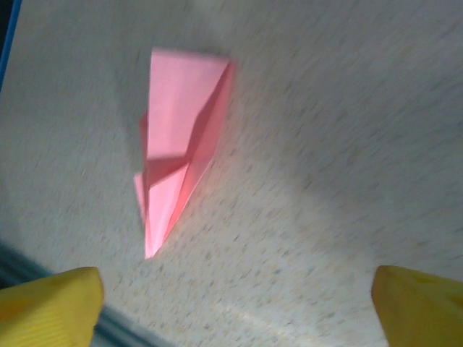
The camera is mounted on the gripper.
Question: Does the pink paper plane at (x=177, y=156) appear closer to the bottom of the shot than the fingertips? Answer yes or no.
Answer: No

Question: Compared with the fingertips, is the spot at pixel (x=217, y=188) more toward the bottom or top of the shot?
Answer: Top

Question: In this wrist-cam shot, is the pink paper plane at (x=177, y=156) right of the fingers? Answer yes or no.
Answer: No

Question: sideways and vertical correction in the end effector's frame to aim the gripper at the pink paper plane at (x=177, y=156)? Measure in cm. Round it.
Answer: Left by 6 cm, down by 3 cm

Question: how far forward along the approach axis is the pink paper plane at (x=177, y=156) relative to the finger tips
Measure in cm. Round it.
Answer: 19 cm

